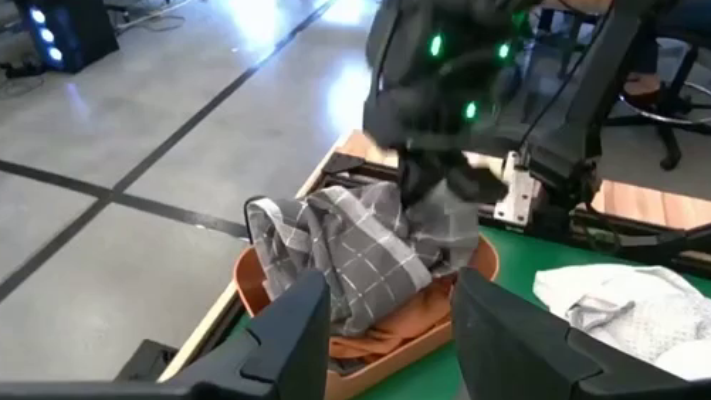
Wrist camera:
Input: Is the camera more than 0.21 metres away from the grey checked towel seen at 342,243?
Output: yep
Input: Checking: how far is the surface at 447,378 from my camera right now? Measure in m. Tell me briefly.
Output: Roughly 0.534 metres from the viewpoint.
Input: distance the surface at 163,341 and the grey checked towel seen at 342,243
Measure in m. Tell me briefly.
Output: Just about 1.277 metres.
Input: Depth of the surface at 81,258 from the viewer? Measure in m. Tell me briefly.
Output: I'd say 1.805 metres.
